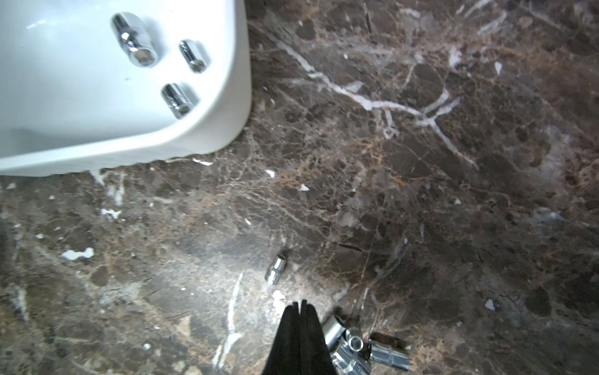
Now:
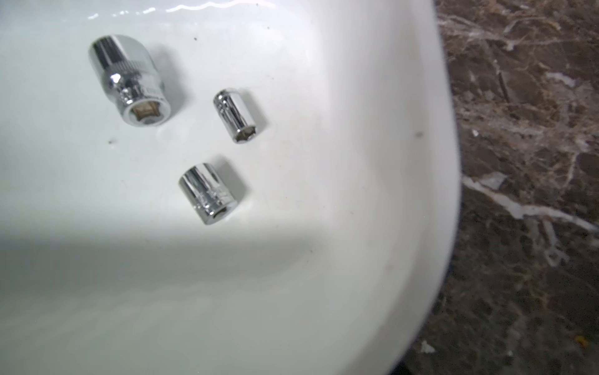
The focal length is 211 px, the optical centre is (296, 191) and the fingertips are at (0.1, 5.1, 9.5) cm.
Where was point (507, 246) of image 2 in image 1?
[359, 127]
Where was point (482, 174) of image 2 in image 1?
[347, 83]
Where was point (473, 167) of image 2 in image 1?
[341, 78]
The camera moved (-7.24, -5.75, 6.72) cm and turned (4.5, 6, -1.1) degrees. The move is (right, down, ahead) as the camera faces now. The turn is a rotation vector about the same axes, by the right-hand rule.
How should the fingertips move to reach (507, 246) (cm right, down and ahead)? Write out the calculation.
In image 1: (359, 127)
Lens distortion: small
Corrected for the turn = (359, 127) rotated by (-4.5, -6, 1.1) degrees = (336, 147)
Parallax in x = 336 - 507 = -171 px
Pixels from centre = 336 - 296 = 40 px
Depth = (focal length * move right - pixels from centre * move ahead) / parallax = (211 * (-7.24) - 40 * 6.72) / (-171) = (-1527.64 - 268.8) / (-171) = -1796.44 / (-171) = 10.5 cm
Right of the camera ~ 10.5 cm
Down from the camera ~ 2.5 cm
Offset = (right, down, depth) - fingertips = (10.5, 2.5, 10.5) - (0.1, 5.1, 9.5) = (10.4, -2.6, 1.0) cm
Between the fingers? no
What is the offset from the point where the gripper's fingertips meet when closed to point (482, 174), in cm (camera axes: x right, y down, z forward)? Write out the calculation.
In image 1: (347, 83)
Lens distortion: small
Corrected for the turn = (347, 83) rotated by (-4.5, -6, 1.1) degrees = (325, 106)
Parallax in x = 325 - 482 = -157 px
Pixels from centre = 325 - 296 = 29 px
Depth = (focal length * move right - pixels from centre * move ahead) / parallax = (211 * (-7.24) - 29 * 6.72) / (-157) = (-1527.64 - 194.88) / (-157) = -1722.52 / (-157) = 11.0 cm
Right of the camera = (x - centre x) * depth / focal length = (482 - 296) * 11.0 / 211 = 9.7 cm
Down from the camera = (y - centre y) * depth / focal length = (174 - 191) * 11.0 / 211 = -0.9 cm
Offset = (right, down, depth) - fingertips = (9.7, -0.9, 11.0) - (0.1, 5.1, 9.5) = (9.6, -6.0, 1.5) cm
Between the fingers? no
